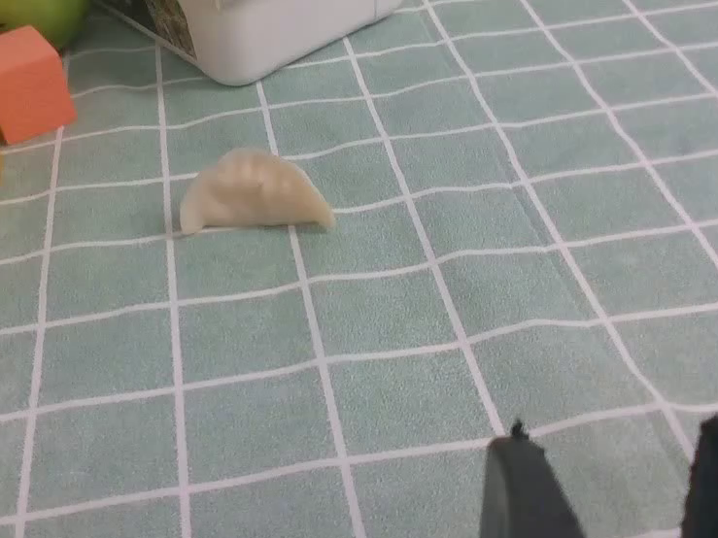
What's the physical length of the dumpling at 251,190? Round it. 5 centimetres
